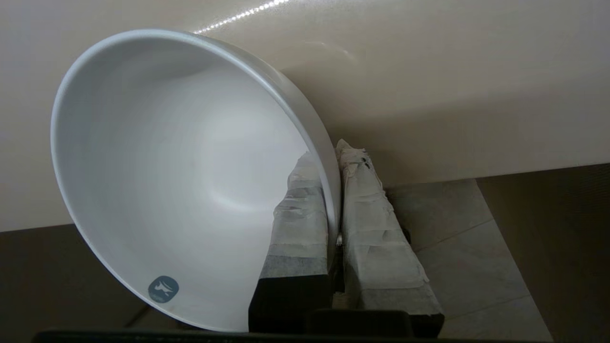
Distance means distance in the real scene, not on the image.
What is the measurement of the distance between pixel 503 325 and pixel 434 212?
558mm

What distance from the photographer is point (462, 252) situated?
1116 mm

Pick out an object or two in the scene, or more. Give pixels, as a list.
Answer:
- dish [181,181]

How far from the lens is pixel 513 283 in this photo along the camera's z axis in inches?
43.59

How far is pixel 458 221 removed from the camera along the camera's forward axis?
1.075 m

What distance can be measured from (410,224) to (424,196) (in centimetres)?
12.6

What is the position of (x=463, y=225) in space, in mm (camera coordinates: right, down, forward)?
(552, 185, 1076)

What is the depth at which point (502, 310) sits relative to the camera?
45.69 inches

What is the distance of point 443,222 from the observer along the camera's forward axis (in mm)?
1093

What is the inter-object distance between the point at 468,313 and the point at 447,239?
351 mm

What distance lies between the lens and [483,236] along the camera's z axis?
1070mm

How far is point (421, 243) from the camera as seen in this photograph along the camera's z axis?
1.147 m

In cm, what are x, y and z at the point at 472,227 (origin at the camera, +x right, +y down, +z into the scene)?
(57.9, 19.1, 107.0)

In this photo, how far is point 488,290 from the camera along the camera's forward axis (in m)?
1.145
